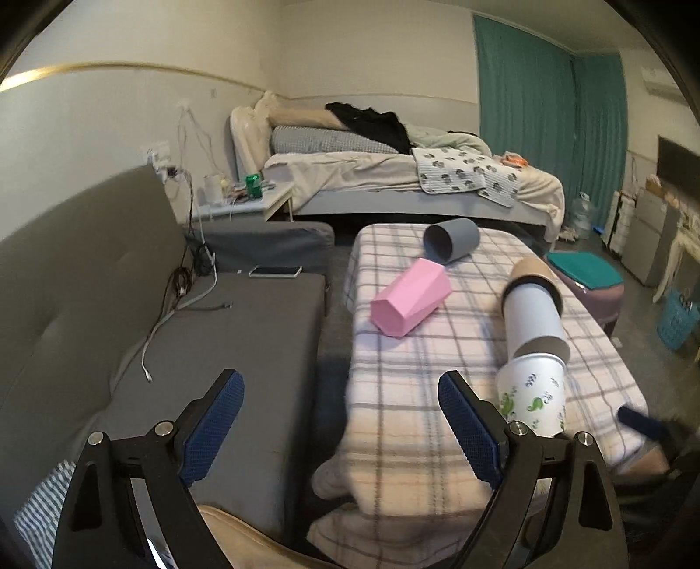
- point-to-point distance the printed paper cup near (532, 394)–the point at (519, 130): 3511 mm
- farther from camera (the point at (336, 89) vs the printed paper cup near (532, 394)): the point at (336, 89)
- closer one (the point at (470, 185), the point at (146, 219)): the point at (146, 219)
